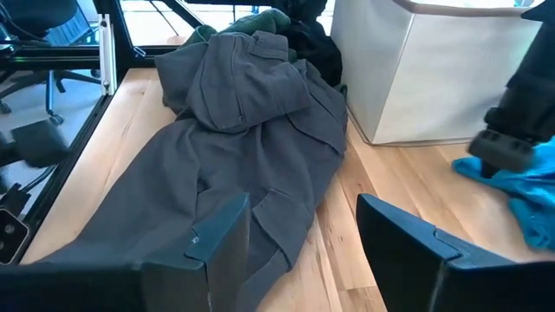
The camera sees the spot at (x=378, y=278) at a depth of 0.089 m.
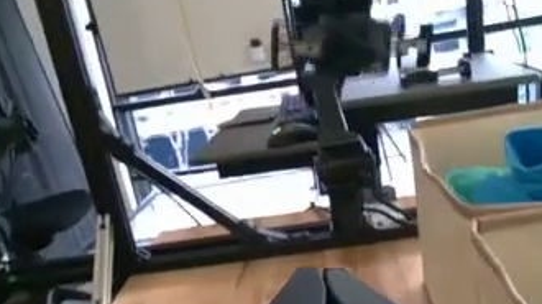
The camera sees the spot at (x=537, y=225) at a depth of 0.335 m.
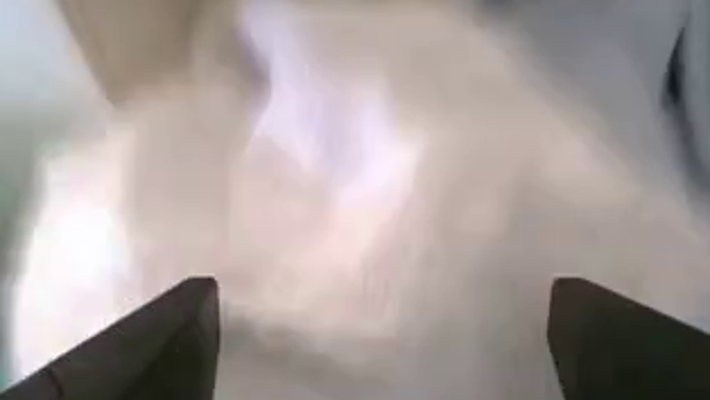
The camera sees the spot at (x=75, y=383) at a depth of 0.070 m.
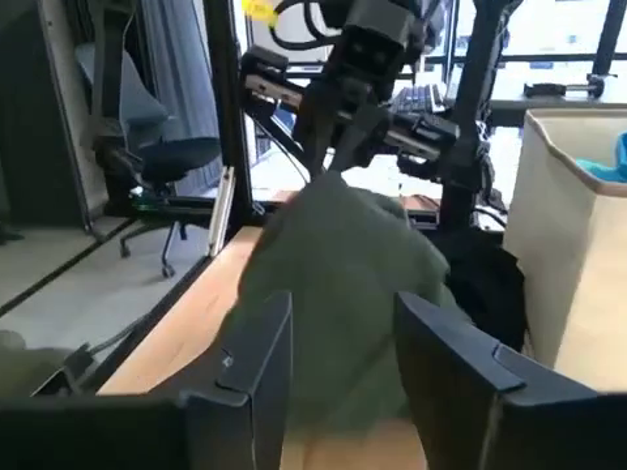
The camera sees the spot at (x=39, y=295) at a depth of 2.144 m.
